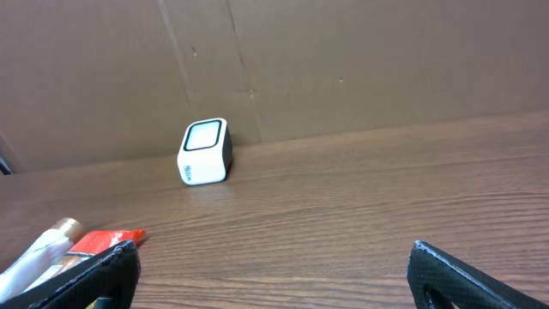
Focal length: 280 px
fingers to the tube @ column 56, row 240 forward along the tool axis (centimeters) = 22.4
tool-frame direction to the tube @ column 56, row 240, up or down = down
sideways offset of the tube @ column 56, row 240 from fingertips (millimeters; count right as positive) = -302
